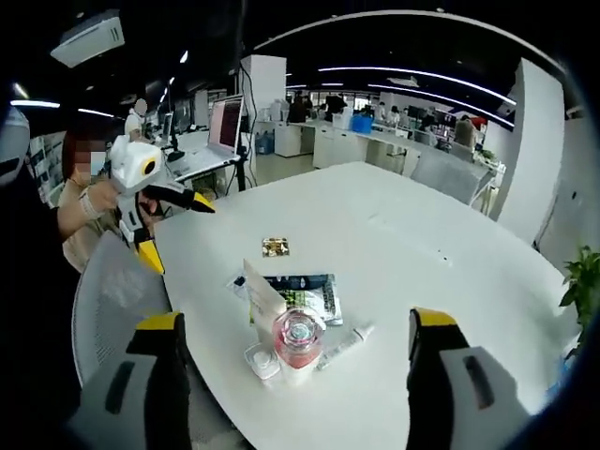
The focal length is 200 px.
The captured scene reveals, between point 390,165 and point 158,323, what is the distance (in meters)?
3.861

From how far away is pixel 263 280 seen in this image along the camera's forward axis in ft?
0.504

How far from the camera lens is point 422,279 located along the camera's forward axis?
0.376 metres

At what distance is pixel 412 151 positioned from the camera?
1922 millimetres

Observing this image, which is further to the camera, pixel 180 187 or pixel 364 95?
pixel 364 95

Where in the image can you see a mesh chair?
(117, 292)

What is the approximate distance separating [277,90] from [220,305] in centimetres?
466.5

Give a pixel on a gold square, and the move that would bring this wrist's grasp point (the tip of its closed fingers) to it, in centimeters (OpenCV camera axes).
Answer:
(276,247), offset (-6.4, -0.1, 34.8)

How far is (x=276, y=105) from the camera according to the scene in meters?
3.471

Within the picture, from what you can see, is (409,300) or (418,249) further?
(418,249)

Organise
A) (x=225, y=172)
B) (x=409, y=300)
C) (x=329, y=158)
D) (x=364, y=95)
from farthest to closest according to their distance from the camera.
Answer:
(x=364, y=95) > (x=329, y=158) > (x=225, y=172) > (x=409, y=300)

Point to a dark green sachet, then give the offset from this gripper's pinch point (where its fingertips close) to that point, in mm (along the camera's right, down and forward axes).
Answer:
[302, 291], offset (-2, 72, 235)

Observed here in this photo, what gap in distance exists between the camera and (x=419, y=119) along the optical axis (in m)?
3.644

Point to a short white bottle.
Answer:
(257, 362)

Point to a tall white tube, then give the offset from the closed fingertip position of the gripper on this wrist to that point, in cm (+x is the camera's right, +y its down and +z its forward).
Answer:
(262, 292), offset (-4.1, 0.4, 3.3)

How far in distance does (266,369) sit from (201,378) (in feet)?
0.520

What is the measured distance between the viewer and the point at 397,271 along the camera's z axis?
40.4 cm

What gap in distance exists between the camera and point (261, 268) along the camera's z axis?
41.5cm

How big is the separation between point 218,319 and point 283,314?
218mm

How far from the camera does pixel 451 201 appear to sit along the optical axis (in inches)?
29.47

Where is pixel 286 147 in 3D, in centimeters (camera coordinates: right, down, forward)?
(-21.7, -147.3, 358.5)

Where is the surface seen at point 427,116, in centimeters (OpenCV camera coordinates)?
(312.6, -258.8, 344.7)

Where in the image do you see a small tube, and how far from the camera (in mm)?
(344, 343), 247 mm
